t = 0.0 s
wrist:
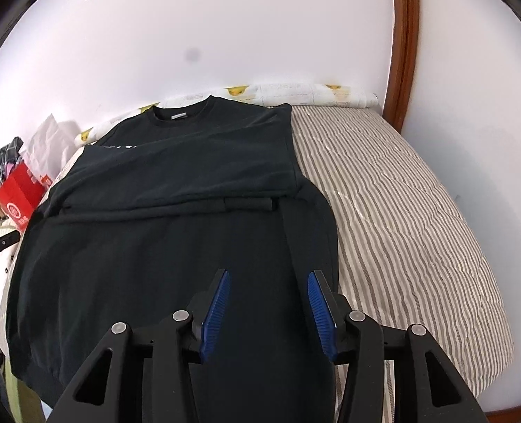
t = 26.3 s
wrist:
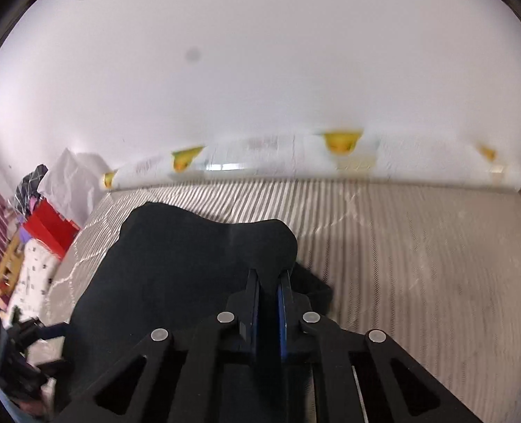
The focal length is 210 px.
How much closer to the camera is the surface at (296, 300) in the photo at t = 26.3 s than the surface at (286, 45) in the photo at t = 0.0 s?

14.1 in

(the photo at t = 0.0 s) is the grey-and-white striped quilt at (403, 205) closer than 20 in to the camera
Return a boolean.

True

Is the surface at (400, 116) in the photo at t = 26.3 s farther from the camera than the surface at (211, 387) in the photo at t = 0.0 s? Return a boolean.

True

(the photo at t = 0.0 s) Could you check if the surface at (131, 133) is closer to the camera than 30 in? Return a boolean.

True

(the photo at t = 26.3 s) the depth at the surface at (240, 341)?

2.6 in

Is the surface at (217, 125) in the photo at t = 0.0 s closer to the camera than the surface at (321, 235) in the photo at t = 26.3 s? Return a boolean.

False

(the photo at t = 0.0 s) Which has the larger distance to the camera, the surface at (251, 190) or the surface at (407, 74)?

The surface at (407, 74)

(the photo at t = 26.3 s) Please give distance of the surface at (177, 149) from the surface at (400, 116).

15.2 in

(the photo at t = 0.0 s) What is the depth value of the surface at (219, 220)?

9.4 in

